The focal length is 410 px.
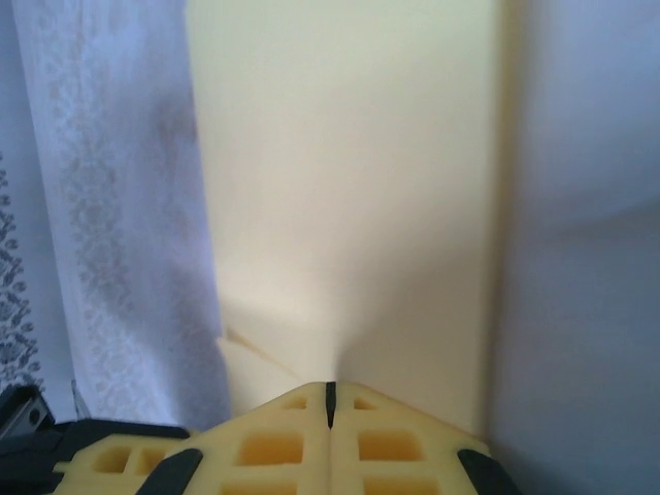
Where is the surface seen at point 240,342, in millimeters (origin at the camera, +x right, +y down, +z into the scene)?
(-31, 31, 139)

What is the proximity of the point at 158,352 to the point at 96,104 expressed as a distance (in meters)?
0.15

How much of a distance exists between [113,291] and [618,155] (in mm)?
300

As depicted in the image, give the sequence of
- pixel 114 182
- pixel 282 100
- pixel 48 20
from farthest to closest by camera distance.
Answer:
1. pixel 48 20
2. pixel 114 182
3. pixel 282 100

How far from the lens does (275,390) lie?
0.12m

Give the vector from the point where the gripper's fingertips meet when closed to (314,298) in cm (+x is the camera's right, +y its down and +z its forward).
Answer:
(-0.5, -2.4, 0.9)

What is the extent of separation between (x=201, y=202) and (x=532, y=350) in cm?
11.9

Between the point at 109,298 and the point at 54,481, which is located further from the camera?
the point at 109,298

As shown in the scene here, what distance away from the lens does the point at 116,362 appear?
1.035ft

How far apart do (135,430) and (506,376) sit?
130mm

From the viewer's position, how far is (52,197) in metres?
0.47

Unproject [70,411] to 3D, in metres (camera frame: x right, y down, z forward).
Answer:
(-0.393, 0.242, 0.607)

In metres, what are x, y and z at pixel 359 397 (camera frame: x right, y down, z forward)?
(0.006, 0.030, 0.082)

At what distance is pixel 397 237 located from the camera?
78 millimetres

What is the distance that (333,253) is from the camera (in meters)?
0.09

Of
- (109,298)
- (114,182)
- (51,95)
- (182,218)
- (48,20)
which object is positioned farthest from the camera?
(51,95)

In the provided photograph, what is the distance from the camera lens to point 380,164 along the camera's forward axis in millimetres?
79

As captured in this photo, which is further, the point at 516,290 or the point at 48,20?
the point at 48,20

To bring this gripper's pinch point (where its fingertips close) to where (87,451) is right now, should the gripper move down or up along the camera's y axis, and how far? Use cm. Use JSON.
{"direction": "down", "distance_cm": 2.9}

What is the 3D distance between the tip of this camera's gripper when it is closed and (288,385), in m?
0.03

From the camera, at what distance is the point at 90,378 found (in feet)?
1.47

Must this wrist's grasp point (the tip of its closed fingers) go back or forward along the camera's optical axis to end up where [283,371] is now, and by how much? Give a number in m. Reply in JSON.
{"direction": "forward", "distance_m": 0.026}

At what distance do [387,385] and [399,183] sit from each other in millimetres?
43

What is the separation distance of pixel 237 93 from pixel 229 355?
0.09m

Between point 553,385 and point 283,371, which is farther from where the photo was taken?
point 283,371

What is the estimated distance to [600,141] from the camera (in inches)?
1.98

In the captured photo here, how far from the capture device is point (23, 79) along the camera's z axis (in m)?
0.54
